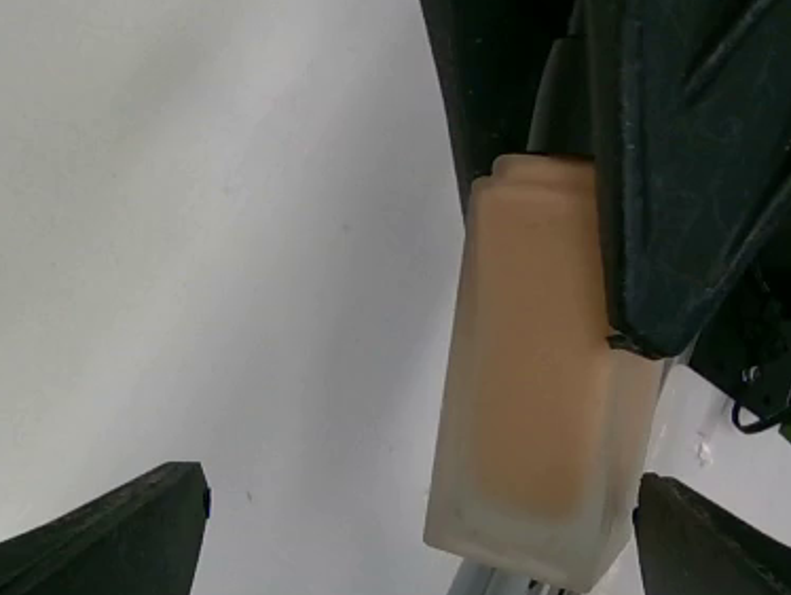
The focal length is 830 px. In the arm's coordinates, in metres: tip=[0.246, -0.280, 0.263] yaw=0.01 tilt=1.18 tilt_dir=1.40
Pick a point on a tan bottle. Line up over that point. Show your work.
Tan bottle: at (544, 422)
Where the gripper would land: (414, 490)
Gap right in the picture ≈ 0.013 m
Gap up in the picture ≈ 0.009 m
Picture right, in the arm's axes = (cos(yaw), sin(yaw)) = (cos(0.01), sin(0.01)) = (1.000, 0.010)
Picture up, in the arm's axes = (-sin(yaw), cos(yaw)) = (-0.010, 1.000)
Move = gap right × picture right + gap up × picture up = 0.013 × (1.000, 0.010) + 0.009 × (-0.010, 1.000) = (0.013, 0.009) m
Target = tip + move = (0.246, -0.280) + (0.013, 0.009) = (0.259, -0.271) m
Distance to move = √(0.013² + 0.009²) = 0.016 m
Lined up to begin with (within 0.02 m)? 0.016 < 0.02, so yes
